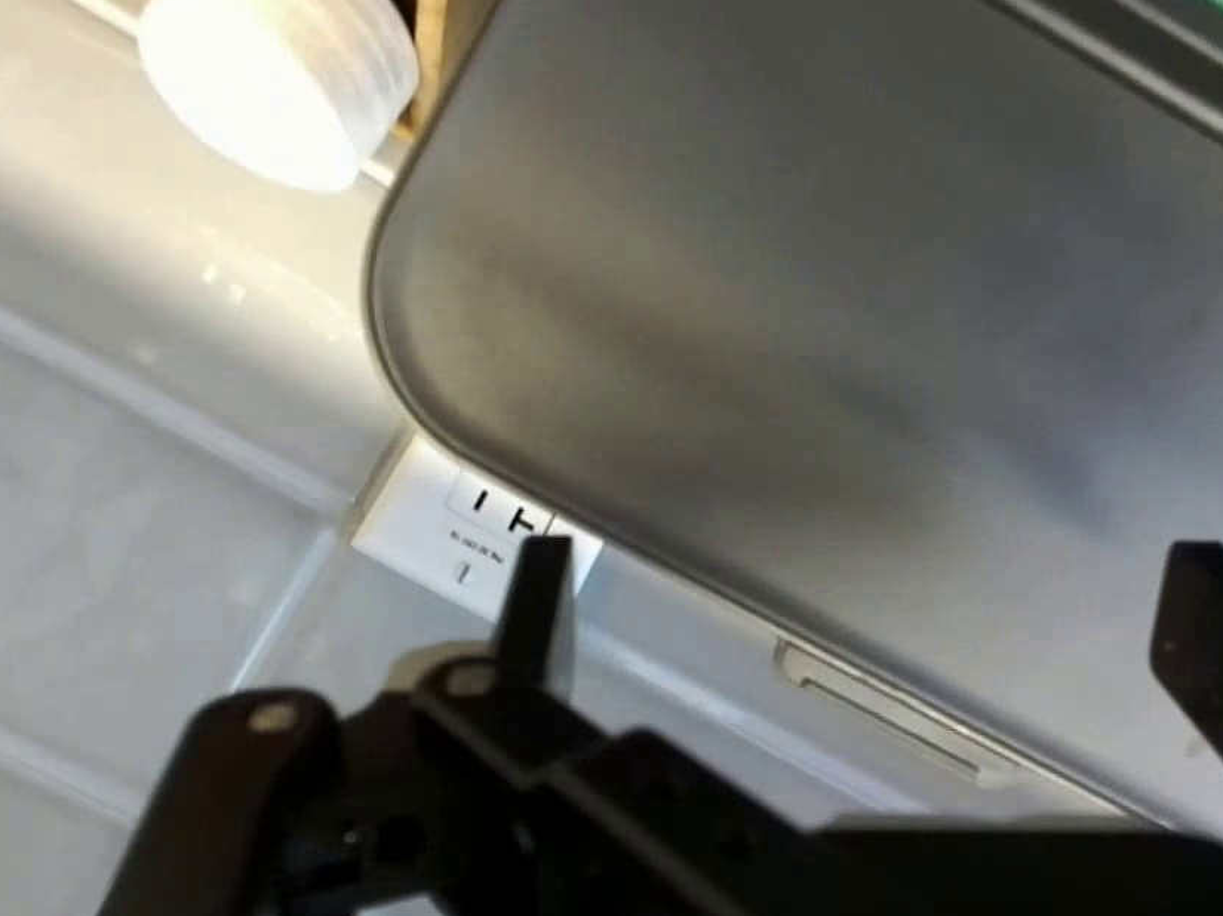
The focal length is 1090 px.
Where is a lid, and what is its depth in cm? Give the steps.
Pixel: (922, 279)
Opposite edges: (879, 669), (1217, 11)
Size in pixels = √((1217 - 879)² + (669 - 11)²) = 740 px
True size ≈ 12.1 cm
Depth = focal length × true size / size in pixels = 1090 × 12.1 / 740 = 17.8 cm
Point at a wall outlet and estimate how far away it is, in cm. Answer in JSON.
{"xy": [448, 523], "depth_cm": 34.3}
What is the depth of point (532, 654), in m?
0.12
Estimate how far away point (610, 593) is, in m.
0.35
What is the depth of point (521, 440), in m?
0.18
